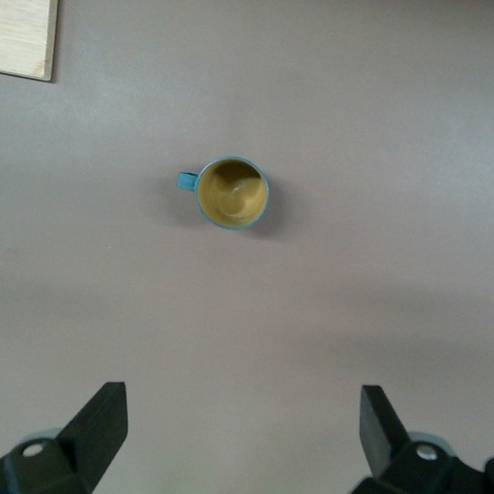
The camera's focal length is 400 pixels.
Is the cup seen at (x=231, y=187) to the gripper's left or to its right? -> Left.
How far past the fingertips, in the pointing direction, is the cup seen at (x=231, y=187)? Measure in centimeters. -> Around 38.3 cm.
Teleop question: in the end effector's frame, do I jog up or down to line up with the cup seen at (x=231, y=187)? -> Up.
